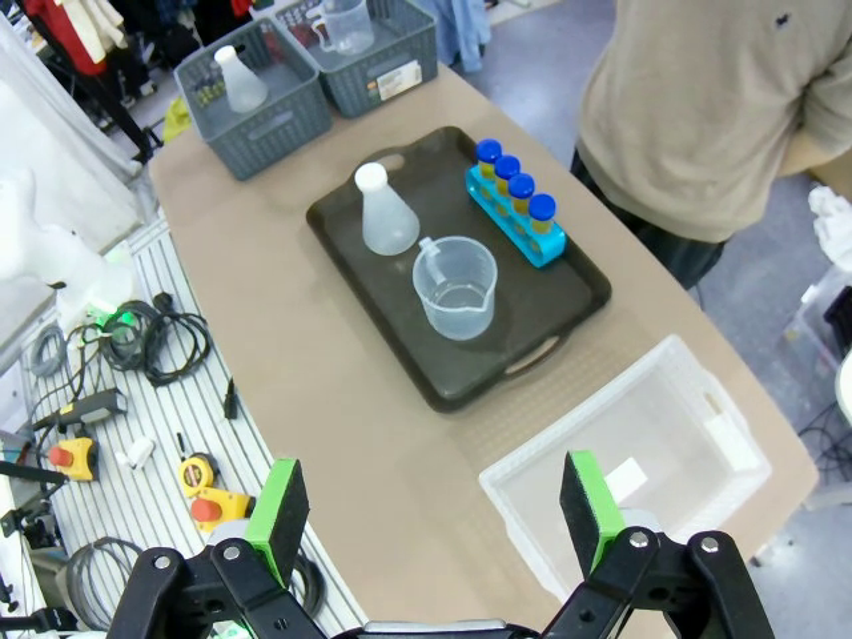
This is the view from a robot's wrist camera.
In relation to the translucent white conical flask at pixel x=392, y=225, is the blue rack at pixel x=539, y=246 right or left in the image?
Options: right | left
right
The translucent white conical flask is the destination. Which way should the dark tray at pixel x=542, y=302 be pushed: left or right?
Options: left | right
left
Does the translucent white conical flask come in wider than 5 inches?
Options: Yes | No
No
